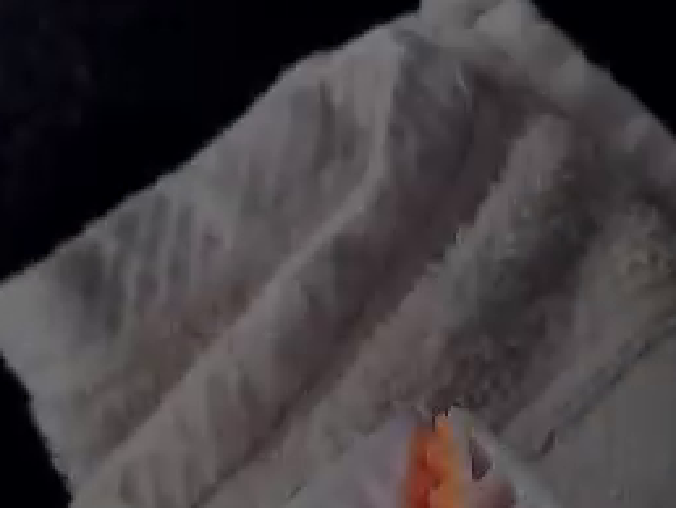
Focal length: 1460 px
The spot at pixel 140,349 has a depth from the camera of 23.8 centimetres.
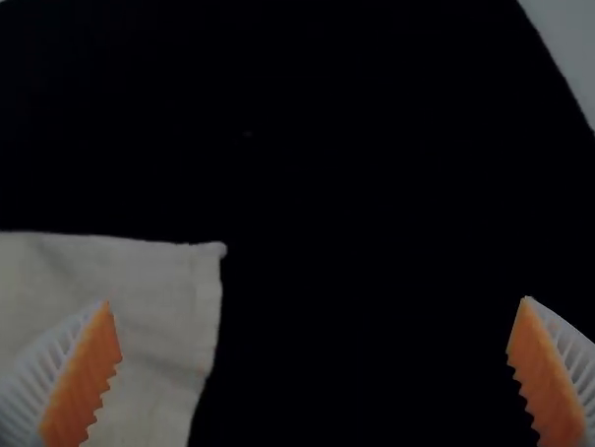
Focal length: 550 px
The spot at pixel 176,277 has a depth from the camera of 30.3 centimetres.
